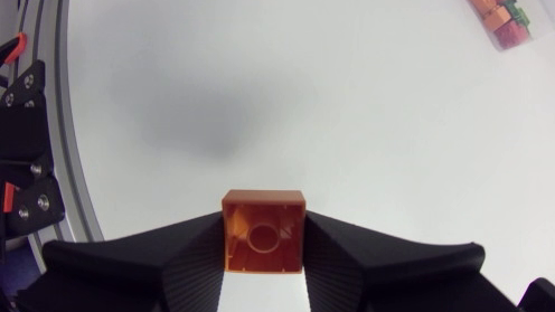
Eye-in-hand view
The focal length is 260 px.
Is distance camera to pixel (x=450, y=22) smaller than 0.53 metres?
=> Yes.
Depth of pixel (x=206, y=72) from the viewer in m?
=> The camera sees pixel (x=206, y=72) at a depth of 0.200 metres.
Where along the depth axis is pixel (x=452, y=64), counting from the camera in m?
=> The camera's distance to pixel (x=452, y=64) comes out to 0.210 metres.
Check whether the distance from the camera to pixel (x=334, y=62) exceeds 0.1 metres.
=> Yes.
